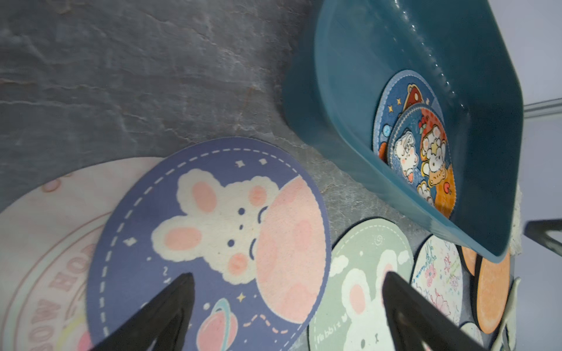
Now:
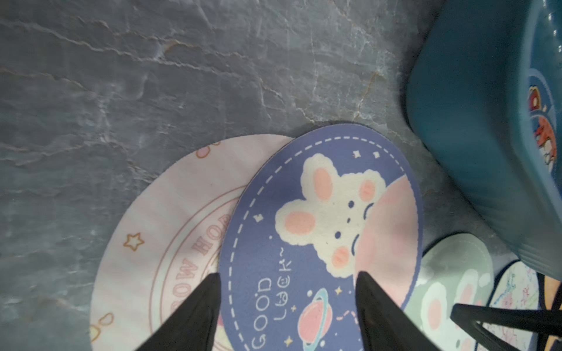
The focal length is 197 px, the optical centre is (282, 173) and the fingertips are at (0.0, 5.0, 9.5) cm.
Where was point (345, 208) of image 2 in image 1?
[235, 216]
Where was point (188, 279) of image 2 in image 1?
[49, 320]
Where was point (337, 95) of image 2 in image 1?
[212, 112]
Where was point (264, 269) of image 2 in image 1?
[146, 292]
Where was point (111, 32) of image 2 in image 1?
out of view
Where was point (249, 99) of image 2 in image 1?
[106, 127]
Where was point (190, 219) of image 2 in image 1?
[44, 256]
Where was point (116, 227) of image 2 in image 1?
out of view
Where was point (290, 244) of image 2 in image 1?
[175, 261]
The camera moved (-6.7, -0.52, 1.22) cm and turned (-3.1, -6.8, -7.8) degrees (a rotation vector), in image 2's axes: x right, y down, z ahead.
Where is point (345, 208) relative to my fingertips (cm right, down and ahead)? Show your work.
Match in image 1: (235, 216)
Lens distortion: small
Without the rotation = (235, 216) rotated by (3.1, 6.8, 7.8) degrees = (255, 199)
Parallax in x = 255 - 345 = -90 px
Pixels from centre = 255 - 282 = -27 px
Depth = (focal length * move right - pixels from centre * move ahead) / parallax = (197 * (-6.7) - (-27) * 1.22) / (-90) = (-1319.9 - (-32.94)) / (-90) = -1286.96 / (-90) = 14.3 cm
Right of the camera = (x - centre x) * depth / focal length = (345 - 282) * 14.3 / 197 = 4.6 cm
Down from the camera = (y - centre y) * depth / focal length = (208 - 173) * 14.3 / 197 = 2.5 cm
From the fingertips = (right, down, depth) - fingertips = (4.6, 2.5, 14.3) - (0.0, 5.0, 9.5) = (4.6, -2.5, 4.8) cm
Would the fingertips close on that exact spot? no
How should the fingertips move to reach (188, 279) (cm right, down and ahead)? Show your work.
Match in image 1: (49, 320)
Lens distortion: small
Without the rotation = (49, 320) rotated by (3.1, 6.8, 7.8) degrees = (90, 262)
Parallax in x = 90 - 188 = -98 px
Pixels from centre = 90 - 282 = -192 px
Depth = (focal length * move right - pixels from centre * move ahead) / parallax = (197 * (-6.7) - (-192) * 1.22) / (-98) = (-1319.9 - (-234.24)) / (-98) = -1085.66 / (-98) = 11.1 cm
Right of the camera ≈ -5.3 cm
Down from the camera ≈ 5.6 cm
From the fingertips = (right, down, depth) - fingertips = (-5.3, 5.6, 11.1) - (0.0, 5.0, 9.5) = (-5.3, 0.6, 1.6) cm
Would the fingertips close on that exact spot? no
